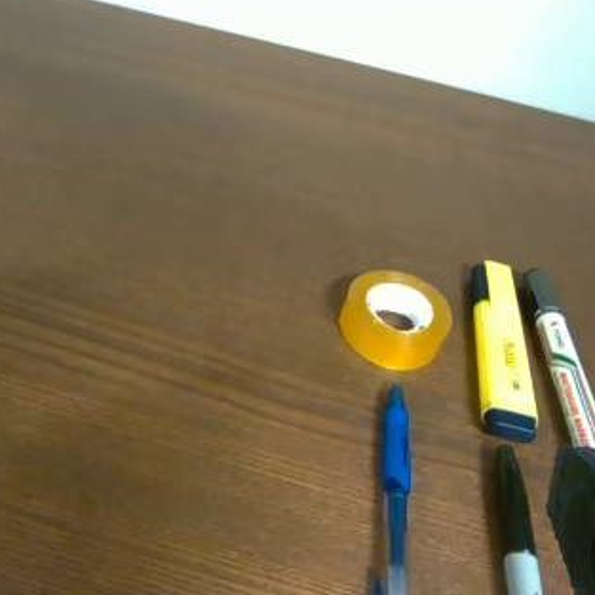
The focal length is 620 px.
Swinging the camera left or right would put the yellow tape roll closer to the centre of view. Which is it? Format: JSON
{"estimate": "right"}

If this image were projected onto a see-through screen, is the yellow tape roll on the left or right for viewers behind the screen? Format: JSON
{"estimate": "left"}

